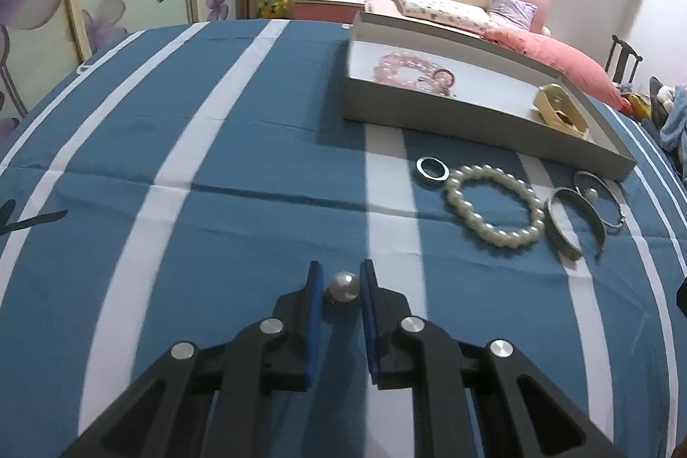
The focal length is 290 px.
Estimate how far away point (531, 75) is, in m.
0.328
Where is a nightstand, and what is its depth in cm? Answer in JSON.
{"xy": [328, 7], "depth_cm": 156.6}
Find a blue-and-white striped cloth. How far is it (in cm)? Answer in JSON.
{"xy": [201, 157], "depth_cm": 17.1}
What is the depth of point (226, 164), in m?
0.169
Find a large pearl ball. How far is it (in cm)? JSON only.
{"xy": [343, 288], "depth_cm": 11.7}
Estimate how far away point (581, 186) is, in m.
0.198
